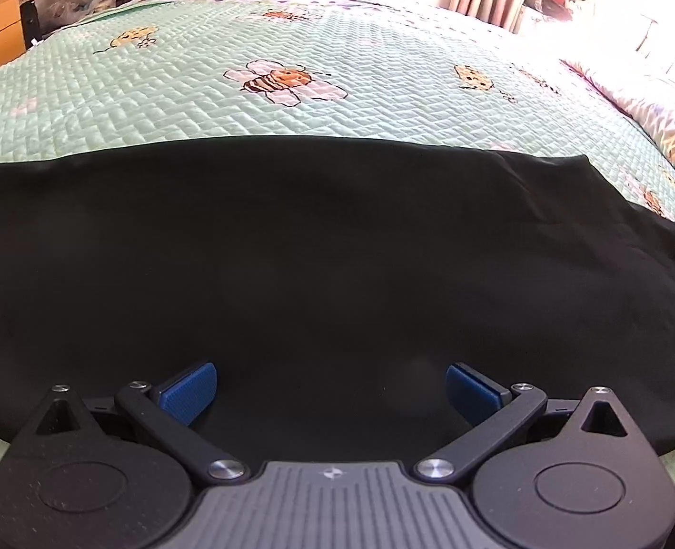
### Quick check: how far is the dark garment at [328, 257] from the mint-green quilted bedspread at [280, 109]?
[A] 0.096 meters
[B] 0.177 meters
[B]

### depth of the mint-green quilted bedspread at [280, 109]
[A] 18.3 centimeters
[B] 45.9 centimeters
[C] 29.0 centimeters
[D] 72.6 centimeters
[C]

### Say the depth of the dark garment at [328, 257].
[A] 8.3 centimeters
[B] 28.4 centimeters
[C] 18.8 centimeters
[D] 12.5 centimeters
[C]

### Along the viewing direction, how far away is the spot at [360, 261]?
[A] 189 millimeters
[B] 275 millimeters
[A]

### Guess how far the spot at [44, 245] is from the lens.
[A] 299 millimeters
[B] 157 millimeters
[B]

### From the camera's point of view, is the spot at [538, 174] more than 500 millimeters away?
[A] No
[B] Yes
[A]

